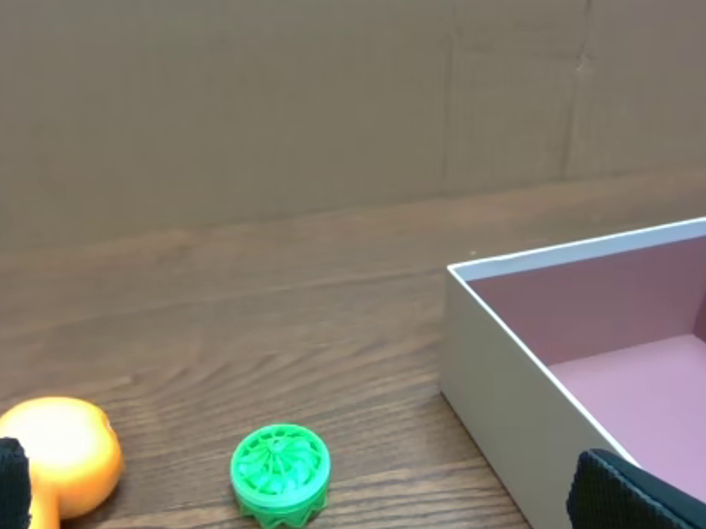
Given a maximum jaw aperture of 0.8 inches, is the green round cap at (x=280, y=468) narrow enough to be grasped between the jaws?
no
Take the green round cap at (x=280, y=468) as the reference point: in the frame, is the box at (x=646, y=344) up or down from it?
up
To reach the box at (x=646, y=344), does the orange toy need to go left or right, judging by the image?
right
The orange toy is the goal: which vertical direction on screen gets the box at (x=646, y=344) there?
down
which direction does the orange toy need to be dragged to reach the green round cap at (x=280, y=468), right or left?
right
